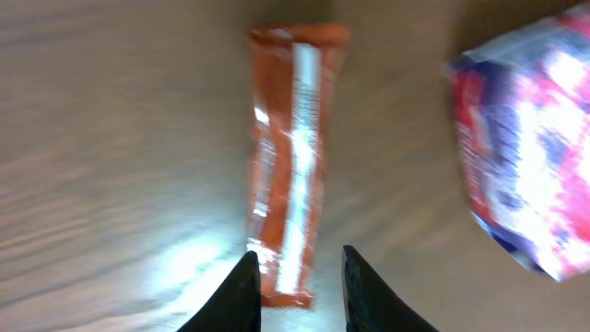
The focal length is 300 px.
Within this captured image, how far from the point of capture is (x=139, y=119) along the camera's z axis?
0.177 m

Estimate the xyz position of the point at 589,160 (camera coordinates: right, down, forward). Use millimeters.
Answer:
(148, -2, 148)

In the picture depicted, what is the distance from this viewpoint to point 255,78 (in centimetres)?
17.3

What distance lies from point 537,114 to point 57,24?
0.828ft

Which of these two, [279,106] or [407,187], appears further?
[407,187]

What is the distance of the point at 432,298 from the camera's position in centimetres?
22.4

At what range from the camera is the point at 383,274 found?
0.215 metres

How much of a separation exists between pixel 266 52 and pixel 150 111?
7.8 centimetres

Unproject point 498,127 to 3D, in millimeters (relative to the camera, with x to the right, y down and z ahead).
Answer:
(105, -19, 152)

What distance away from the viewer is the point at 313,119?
163 mm

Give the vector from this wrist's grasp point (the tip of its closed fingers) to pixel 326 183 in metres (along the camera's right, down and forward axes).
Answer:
(0.023, -0.023, 0.102)

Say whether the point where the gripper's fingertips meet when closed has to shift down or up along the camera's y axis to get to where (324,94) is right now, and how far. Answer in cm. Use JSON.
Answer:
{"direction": "up", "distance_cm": 7.3}

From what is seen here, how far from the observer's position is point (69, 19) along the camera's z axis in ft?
0.532

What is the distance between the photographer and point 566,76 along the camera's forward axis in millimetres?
138

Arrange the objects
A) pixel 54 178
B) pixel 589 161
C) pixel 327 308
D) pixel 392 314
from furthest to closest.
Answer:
pixel 327 308 → pixel 54 178 → pixel 589 161 → pixel 392 314

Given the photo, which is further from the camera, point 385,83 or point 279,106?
point 385,83

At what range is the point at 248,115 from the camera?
18.3cm

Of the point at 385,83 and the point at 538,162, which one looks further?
the point at 385,83

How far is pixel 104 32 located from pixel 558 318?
0.384m

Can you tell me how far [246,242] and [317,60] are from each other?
123 mm

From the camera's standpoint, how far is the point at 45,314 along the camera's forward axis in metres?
0.196

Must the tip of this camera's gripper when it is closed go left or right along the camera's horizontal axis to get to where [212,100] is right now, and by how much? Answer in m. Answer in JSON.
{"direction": "left", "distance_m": 0.047}

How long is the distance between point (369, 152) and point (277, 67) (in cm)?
8.2

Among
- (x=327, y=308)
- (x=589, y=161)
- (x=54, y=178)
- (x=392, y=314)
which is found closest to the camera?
(x=392, y=314)

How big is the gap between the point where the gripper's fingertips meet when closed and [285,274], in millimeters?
92

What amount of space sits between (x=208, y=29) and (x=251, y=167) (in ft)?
0.277

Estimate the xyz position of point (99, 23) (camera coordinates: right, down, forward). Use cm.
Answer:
(-10.7, -7.8, 16.4)
